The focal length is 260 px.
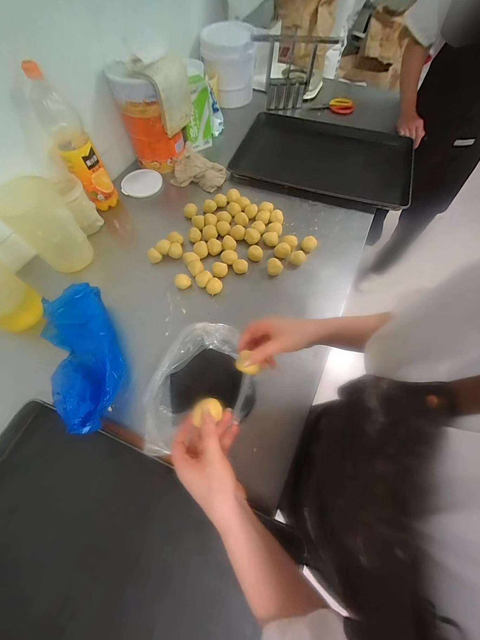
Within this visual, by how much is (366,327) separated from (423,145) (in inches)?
23.16

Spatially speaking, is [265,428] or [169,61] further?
[169,61]

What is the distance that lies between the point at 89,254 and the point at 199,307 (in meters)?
0.325

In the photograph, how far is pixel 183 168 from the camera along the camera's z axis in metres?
0.867

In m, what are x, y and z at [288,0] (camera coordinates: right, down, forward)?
(0.192, -1.265, 1.012)

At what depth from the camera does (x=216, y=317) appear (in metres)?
0.668

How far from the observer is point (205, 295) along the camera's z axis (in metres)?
0.678

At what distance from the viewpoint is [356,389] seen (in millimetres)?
354

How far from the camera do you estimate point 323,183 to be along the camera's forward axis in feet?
4.736

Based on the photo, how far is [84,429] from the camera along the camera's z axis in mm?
441

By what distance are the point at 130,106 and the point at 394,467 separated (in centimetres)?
99.7

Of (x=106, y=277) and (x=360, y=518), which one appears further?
(x=106, y=277)

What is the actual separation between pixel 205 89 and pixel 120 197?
0.433m

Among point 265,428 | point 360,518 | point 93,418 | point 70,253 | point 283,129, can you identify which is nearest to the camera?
point 360,518

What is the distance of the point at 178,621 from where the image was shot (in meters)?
0.470

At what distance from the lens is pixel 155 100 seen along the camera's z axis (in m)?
0.701

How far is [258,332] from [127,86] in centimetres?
76.6

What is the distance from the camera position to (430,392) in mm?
223

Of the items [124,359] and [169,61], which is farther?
[169,61]

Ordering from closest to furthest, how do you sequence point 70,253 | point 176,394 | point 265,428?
1. point 176,394
2. point 265,428
3. point 70,253

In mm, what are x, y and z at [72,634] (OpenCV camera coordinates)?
(-280, 527, 428)

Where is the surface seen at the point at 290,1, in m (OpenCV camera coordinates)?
(0.200, -1.266, 1.017)

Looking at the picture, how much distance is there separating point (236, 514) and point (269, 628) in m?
0.092
